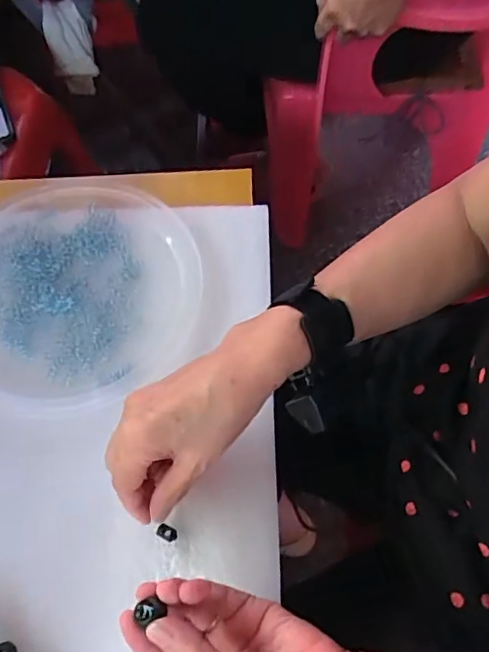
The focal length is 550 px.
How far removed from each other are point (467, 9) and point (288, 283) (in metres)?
0.529

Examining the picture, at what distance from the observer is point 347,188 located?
3.827ft

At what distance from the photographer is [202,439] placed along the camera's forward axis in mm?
353

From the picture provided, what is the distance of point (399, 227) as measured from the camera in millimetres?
415

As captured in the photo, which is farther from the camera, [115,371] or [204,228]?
[204,228]

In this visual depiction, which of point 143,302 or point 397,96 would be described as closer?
point 143,302

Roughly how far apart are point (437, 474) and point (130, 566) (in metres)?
0.239

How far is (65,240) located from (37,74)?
0.429 meters

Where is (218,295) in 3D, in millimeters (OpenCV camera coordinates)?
(-25, -27, 509)

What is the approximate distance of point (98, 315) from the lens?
487mm

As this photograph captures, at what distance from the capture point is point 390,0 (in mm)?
657

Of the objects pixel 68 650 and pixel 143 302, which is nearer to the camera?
pixel 68 650

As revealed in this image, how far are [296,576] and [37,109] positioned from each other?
2.502ft

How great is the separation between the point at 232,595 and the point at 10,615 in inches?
6.66

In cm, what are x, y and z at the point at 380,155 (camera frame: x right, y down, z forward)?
(29.3, -36.6, 120.8)

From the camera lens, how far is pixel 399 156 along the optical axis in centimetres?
119.9

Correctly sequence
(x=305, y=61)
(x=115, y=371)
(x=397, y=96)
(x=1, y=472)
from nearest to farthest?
(x=1, y=472), (x=115, y=371), (x=397, y=96), (x=305, y=61)

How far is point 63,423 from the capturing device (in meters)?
0.437

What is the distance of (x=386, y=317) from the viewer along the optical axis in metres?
0.406

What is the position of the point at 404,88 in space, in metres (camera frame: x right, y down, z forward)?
(0.240, -0.354, 0.847)

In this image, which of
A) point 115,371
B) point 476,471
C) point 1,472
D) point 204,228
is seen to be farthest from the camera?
point 204,228

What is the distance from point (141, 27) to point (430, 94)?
457 mm

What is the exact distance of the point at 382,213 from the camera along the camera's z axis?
3.767ft
